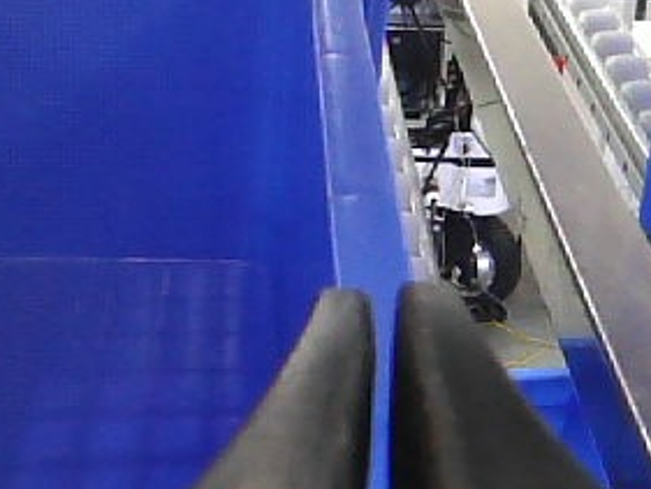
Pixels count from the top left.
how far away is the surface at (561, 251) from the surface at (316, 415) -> about 39.5 centimetres
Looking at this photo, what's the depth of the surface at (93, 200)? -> about 45.8 centimetres
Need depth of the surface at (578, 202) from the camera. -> about 49.9 centimetres
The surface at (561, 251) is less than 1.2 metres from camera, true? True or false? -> true
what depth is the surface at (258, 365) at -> about 42.3 centimetres
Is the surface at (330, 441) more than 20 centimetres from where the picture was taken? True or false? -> false
